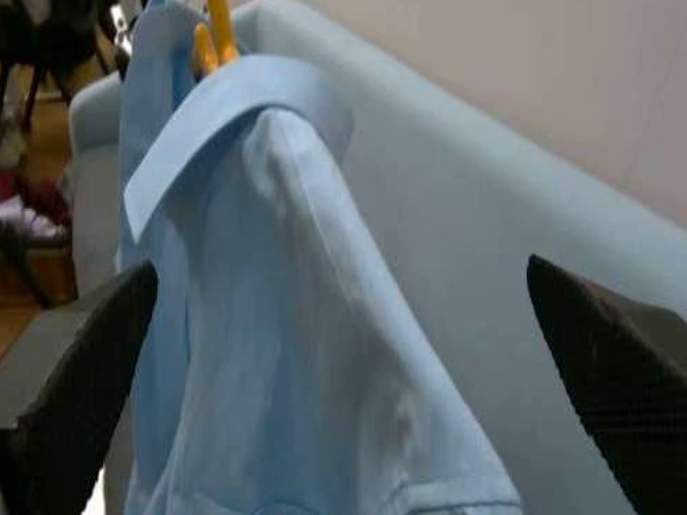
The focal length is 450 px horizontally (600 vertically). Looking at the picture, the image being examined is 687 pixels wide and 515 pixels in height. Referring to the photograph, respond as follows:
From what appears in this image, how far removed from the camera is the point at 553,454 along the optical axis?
69.2 centimetres

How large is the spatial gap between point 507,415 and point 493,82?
1.489ft

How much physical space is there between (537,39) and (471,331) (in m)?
0.38

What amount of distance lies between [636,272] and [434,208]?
1.162 feet

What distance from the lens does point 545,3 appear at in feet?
2.54

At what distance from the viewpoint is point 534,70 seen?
0.81 metres

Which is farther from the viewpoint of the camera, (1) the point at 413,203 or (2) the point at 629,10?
(1) the point at 413,203

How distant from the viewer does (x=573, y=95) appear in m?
0.76

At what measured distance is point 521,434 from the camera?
2.425 feet

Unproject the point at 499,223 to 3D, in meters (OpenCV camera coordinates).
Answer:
(0.250, -0.041, 0.758)

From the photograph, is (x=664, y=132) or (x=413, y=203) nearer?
(x=664, y=132)

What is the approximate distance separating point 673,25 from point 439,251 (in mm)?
409

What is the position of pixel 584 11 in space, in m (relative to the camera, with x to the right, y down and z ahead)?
(0.361, -0.277, 0.724)

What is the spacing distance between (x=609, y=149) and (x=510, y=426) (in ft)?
1.16

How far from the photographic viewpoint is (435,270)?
89.0cm

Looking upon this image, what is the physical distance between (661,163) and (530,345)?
256mm

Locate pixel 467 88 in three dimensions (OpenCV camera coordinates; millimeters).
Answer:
(243, -251, 933)

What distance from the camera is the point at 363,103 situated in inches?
41.38

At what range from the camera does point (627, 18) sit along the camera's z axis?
67.9 cm

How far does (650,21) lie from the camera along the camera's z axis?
657mm
